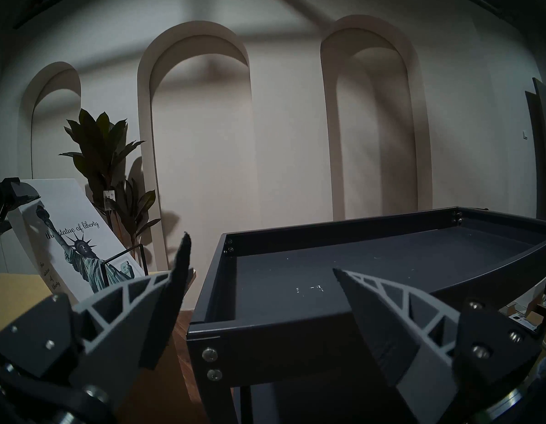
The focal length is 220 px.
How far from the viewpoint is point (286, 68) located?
4.694 feet

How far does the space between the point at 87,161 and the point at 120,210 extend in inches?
14.24

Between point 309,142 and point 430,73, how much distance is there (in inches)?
44.56

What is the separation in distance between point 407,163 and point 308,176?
89.1 centimetres

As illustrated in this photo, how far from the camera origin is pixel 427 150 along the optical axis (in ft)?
5.164

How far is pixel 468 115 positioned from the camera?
152.8 cm

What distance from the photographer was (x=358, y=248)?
493 mm

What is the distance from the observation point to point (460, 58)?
1.472m

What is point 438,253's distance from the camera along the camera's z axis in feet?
1.336

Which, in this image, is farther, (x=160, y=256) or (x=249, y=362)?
(x=160, y=256)

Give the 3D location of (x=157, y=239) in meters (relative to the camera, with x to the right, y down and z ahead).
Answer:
(-0.865, 0.210, 1.603)

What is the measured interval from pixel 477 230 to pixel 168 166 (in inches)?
70.96

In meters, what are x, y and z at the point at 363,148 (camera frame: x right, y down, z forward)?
(0.713, -0.493, 1.710)

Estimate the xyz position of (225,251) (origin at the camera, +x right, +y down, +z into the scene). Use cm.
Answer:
(-9.1, 7.7, 42.4)

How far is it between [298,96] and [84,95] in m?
1.584

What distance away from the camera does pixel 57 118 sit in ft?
5.013

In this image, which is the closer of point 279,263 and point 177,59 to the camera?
point 279,263

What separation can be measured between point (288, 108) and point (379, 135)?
786mm

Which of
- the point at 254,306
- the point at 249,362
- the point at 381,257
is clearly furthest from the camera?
the point at 381,257

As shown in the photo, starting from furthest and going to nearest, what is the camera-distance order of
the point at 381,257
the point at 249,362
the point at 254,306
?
the point at 381,257
the point at 254,306
the point at 249,362

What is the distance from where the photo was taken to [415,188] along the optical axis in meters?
1.766

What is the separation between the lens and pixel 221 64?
157.6cm

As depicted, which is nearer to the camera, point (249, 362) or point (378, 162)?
point (249, 362)
